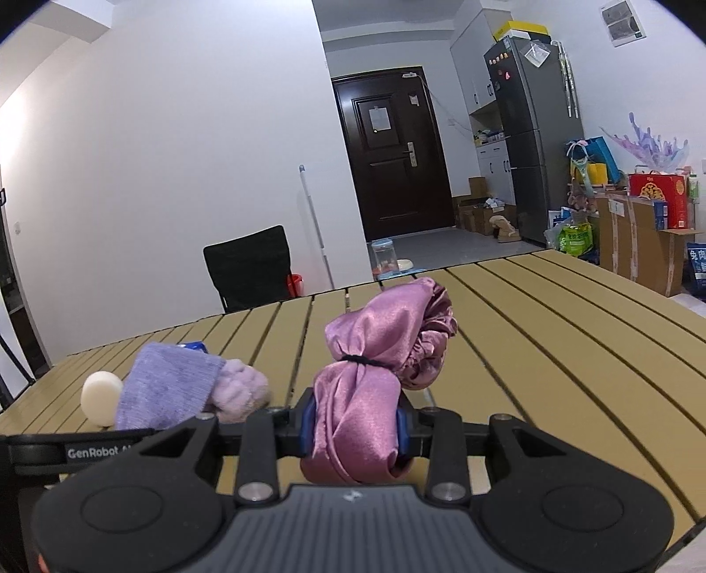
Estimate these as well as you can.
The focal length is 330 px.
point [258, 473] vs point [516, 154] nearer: point [258, 473]
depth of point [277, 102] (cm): 143
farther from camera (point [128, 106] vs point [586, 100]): point [586, 100]
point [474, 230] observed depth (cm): 344
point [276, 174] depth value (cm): 158
